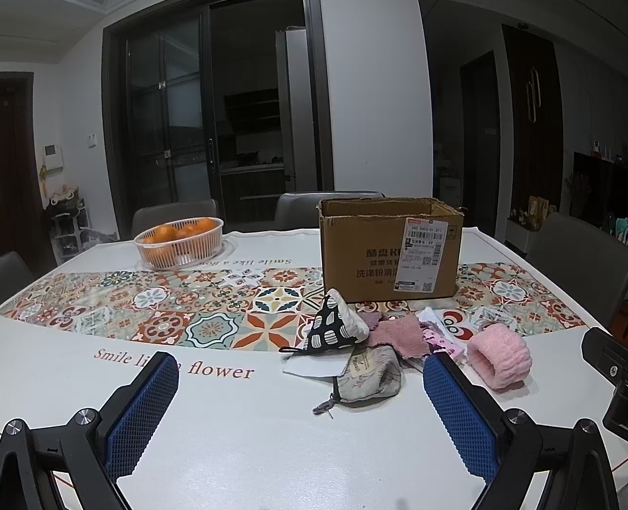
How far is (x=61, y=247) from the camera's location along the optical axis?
168.2cm

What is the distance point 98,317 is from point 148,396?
1.789ft

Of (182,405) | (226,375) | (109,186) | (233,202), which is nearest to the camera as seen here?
(182,405)

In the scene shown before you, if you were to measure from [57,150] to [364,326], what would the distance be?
259.2 cm

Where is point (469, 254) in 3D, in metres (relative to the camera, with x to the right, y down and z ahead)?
(0.389, -0.004, 0.675)

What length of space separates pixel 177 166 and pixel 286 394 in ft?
6.171

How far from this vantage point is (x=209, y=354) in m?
0.377

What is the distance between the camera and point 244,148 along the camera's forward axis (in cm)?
374.5

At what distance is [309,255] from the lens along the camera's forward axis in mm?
721

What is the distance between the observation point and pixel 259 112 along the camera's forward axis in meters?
3.446

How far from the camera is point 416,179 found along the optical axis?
5.303ft

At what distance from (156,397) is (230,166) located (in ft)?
13.063

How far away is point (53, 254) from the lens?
1.641 meters

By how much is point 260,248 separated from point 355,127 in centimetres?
109.1

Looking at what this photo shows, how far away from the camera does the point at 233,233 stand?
36.91 inches

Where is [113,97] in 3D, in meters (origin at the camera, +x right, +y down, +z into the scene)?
(-1.393, -1.145, 1.528)

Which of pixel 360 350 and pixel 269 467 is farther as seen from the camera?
pixel 360 350

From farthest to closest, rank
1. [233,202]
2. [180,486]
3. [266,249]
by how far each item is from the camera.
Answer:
[233,202], [266,249], [180,486]

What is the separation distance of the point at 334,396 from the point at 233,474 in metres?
0.135

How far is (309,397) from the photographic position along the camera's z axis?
30.2 centimetres

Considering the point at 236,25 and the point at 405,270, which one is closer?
the point at 405,270

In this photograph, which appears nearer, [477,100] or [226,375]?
[226,375]

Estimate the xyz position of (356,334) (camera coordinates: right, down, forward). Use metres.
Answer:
(0.048, 0.089, 0.325)
